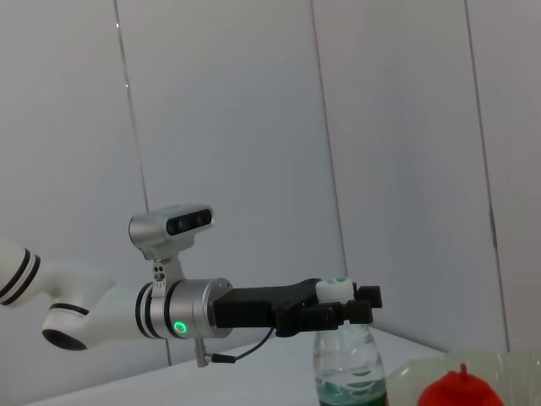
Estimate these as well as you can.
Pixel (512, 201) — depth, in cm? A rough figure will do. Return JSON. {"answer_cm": 61}
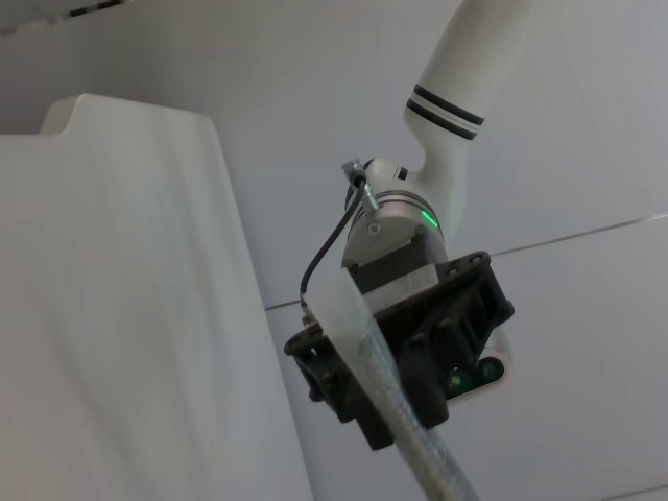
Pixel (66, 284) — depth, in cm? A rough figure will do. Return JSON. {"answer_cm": 30}
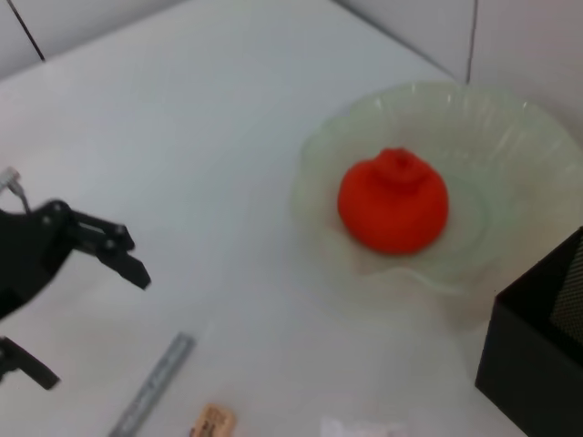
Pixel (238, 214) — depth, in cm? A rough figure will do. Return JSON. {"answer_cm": 49}
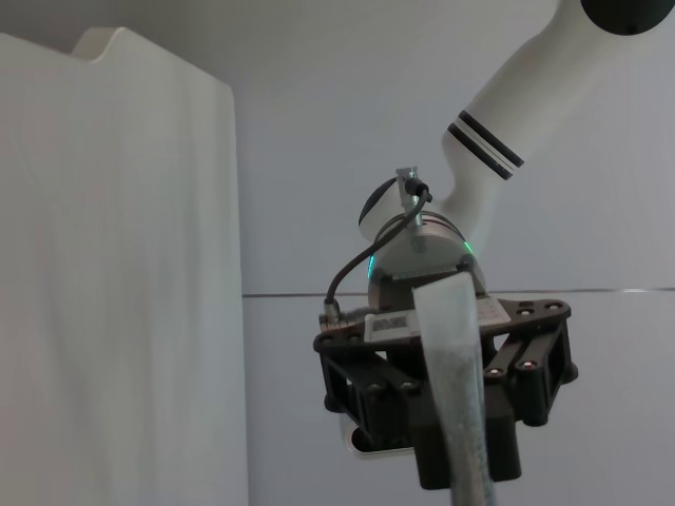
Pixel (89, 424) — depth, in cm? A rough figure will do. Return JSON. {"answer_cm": 30}
